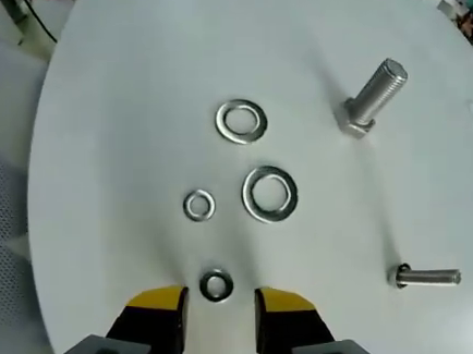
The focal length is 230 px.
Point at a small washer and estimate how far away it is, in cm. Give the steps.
Position in the image: (232, 105)
Opposite edges: (216, 121), (266, 121)
Apparent span = 266 - 216 = 50 px
Actual span ≈ 3.5 cm
Depth = focal length × actual span / apparent span = 230 × 3.5 / 50 = 16.1 cm
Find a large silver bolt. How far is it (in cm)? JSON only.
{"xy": [388, 80], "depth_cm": 9.5}
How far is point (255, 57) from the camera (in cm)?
17.1
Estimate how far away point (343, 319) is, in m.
0.114
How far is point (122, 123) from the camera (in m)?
0.156
